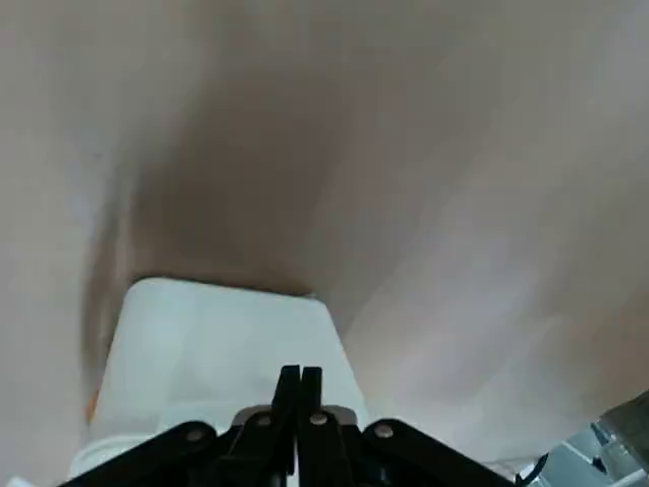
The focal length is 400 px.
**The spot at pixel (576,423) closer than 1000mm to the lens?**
yes

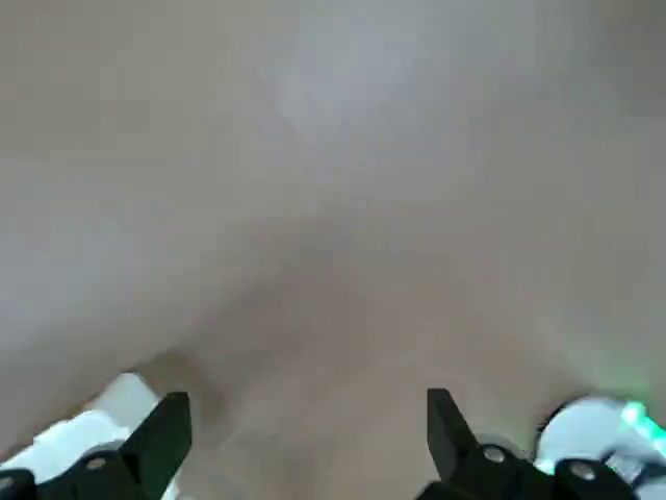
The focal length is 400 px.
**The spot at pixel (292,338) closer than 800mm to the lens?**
yes

